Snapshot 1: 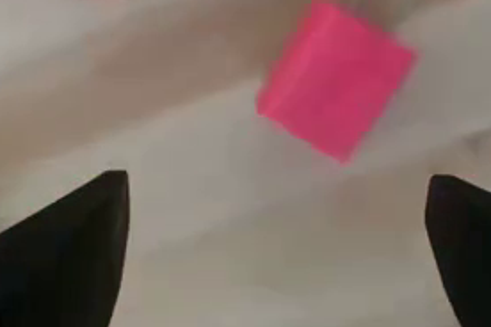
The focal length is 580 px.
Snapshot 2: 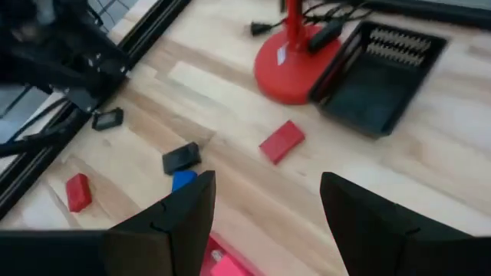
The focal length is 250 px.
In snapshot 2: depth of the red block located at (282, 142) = 35.7 centimeters
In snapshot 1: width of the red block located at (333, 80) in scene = 3.4 centimeters
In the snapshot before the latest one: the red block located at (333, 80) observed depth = 16.6 centimeters
